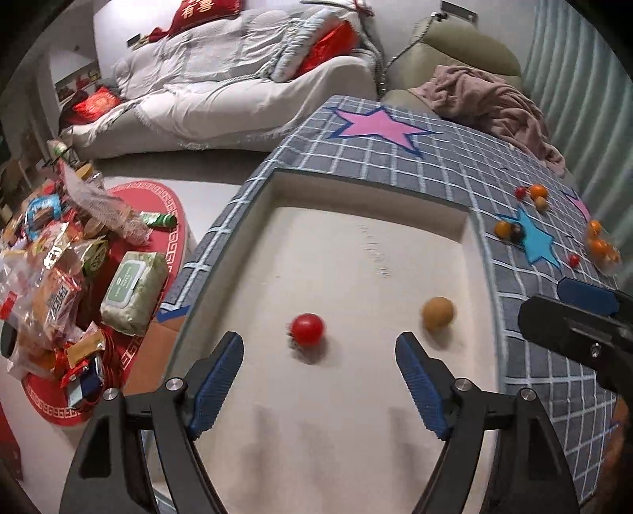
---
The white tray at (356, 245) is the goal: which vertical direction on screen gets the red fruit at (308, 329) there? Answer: up
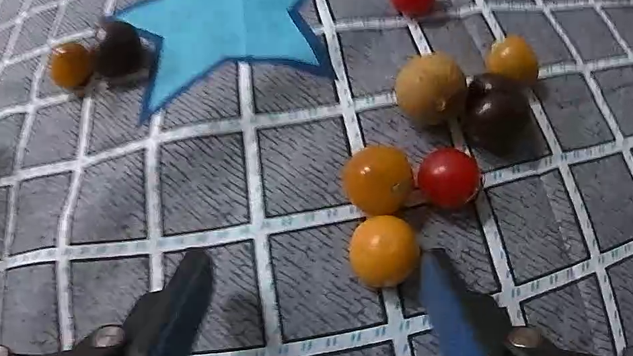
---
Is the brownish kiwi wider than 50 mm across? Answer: no
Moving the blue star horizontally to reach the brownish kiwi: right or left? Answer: right
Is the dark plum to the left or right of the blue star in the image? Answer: right
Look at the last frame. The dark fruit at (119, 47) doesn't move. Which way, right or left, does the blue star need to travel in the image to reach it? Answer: left
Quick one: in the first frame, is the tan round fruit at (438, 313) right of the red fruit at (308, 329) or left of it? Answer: right
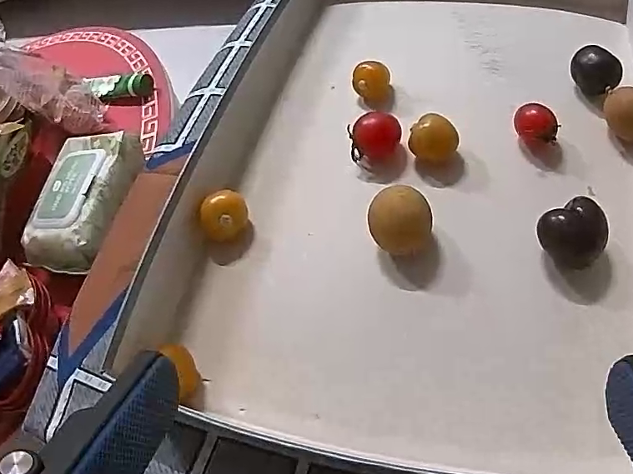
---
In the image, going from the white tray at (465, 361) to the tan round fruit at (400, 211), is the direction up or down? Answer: up
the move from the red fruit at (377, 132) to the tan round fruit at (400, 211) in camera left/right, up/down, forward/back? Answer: 10 mm right, 35 mm down and 31 mm back
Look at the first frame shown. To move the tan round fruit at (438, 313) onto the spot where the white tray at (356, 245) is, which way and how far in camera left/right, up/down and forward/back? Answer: 51 mm left, 52 mm up and 59 mm forward
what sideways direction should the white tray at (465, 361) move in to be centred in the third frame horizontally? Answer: left
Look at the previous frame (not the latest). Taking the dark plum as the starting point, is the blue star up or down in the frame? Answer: up
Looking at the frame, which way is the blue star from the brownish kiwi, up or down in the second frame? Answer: up
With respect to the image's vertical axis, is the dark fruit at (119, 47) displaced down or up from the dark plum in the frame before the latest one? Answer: up
